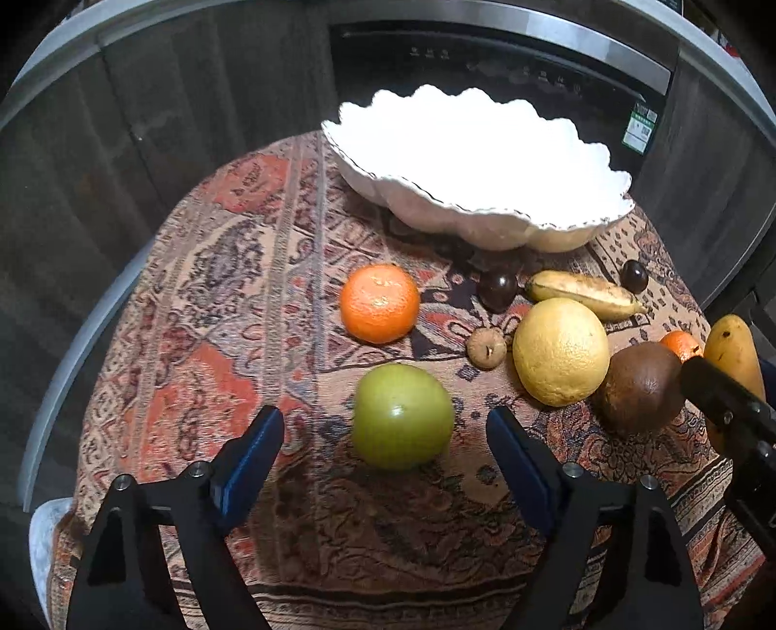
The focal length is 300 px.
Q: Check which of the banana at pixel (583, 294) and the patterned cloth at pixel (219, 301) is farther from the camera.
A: patterned cloth
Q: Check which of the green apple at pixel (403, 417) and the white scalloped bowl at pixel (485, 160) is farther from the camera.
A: white scalloped bowl
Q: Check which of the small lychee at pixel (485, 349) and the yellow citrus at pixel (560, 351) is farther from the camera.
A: small lychee
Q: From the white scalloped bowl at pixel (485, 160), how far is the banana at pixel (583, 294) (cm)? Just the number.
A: 20.0
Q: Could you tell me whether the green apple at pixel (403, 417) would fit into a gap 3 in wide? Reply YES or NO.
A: YES
